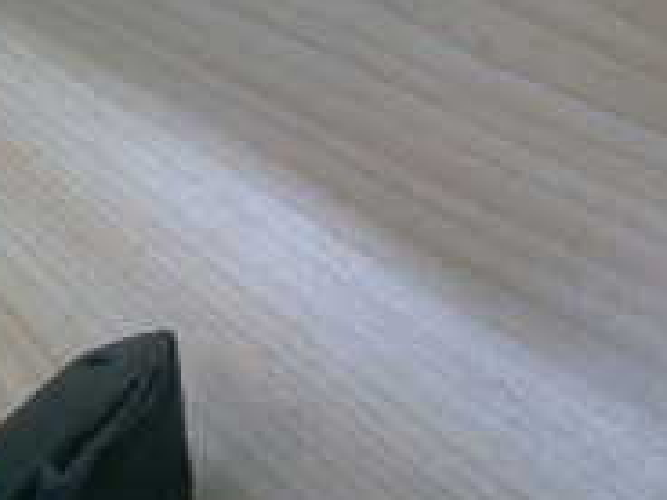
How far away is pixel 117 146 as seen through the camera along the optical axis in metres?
0.135

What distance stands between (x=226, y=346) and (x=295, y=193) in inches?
1.09

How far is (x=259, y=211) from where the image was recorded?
125 mm

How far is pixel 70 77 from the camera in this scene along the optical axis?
14.5cm

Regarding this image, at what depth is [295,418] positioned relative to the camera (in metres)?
0.105

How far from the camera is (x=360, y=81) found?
0.454 feet

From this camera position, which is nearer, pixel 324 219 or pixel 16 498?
pixel 16 498

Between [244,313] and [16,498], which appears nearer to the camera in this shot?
[16,498]

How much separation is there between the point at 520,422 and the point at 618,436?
0.51 inches

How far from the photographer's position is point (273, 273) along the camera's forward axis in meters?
0.118

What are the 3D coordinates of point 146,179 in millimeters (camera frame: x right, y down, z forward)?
(-29, -11, 131)

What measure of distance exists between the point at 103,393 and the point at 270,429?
0.033 metres

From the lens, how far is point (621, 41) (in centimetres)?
13.8

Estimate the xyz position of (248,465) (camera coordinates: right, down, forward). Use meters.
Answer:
(-0.011, 0.028, 0.102)

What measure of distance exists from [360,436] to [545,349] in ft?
0.093

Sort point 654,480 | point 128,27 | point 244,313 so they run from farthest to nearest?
point 128,27
point 244,313
point 654,480

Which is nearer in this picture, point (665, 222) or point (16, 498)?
point (16, 498)

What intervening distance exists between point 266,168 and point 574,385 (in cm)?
5.9

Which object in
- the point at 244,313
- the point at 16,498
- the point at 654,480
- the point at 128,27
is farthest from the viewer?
the point at 128,27

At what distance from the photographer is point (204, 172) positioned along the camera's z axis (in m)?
0.130

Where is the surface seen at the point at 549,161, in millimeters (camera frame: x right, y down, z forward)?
(35, -14, 125)

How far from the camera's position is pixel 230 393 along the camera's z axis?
0.356ft

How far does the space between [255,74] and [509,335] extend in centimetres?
6.6
